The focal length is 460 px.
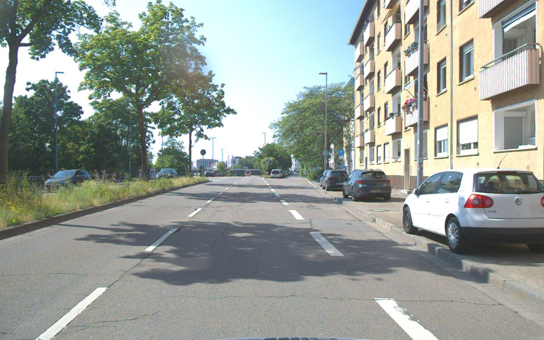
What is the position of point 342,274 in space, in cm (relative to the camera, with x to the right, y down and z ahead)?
(98, 152, 677)

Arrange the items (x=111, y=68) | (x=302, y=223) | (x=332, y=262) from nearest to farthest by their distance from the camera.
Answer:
(x=332, y=262) → (x=302, y=223) → (x=111, y=68)

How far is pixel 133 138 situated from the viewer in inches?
2908

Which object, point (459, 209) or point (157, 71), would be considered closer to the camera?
point (459, 209)

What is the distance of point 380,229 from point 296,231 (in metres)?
2.44

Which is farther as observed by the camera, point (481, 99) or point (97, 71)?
point (97, 71)

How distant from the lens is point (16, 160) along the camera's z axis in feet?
127

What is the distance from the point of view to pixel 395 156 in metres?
31.2

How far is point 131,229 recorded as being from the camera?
435 inches

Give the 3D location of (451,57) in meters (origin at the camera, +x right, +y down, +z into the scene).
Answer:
(7.54, -4.48, 19.66)

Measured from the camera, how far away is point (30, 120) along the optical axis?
42350mm

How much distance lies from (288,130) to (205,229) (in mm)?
53799

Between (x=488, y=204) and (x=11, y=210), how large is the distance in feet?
33.3

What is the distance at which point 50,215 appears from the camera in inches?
475

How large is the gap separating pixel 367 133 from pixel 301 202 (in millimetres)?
19600

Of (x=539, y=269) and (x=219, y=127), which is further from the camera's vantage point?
(x=219, y=127)

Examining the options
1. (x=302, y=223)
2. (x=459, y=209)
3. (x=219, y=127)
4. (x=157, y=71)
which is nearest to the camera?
(x=459, y=209)

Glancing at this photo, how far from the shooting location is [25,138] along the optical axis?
4143 centimetres

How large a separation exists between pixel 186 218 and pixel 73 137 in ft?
140

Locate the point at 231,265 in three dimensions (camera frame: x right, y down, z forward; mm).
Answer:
(-715, 1479, 7223)

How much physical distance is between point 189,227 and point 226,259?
440 centimetres

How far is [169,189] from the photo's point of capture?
28252 mm

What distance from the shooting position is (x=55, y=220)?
12.0 metres
